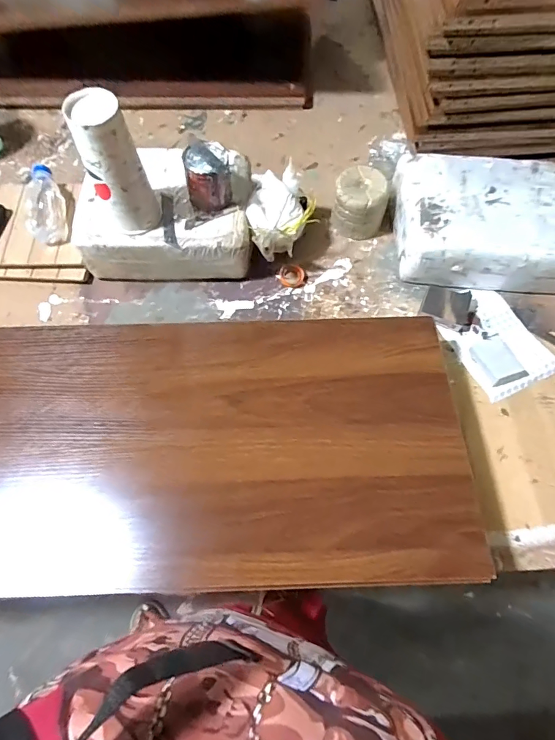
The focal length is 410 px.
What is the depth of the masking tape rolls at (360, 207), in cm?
70.4
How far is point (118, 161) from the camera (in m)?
0.518
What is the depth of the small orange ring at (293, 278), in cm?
69.4
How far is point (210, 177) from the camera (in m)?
0.575
